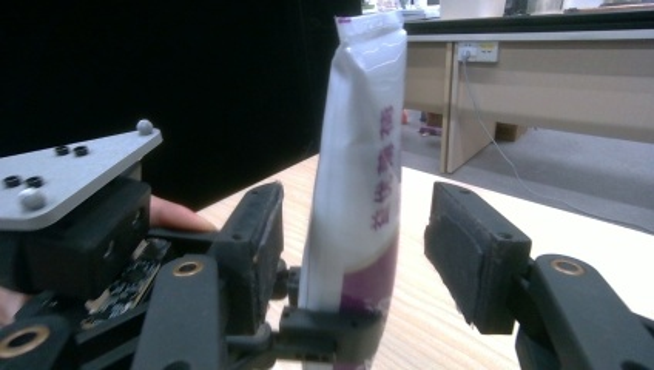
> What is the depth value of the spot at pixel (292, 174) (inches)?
22.7 in.
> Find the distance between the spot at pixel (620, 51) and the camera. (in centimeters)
114.4 cm.
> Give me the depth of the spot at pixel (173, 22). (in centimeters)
106.0 cm.
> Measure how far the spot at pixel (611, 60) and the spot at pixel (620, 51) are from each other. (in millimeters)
34 mm.
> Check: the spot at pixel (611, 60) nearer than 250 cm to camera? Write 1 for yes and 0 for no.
1
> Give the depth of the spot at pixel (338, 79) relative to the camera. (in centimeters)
9.8 cm.
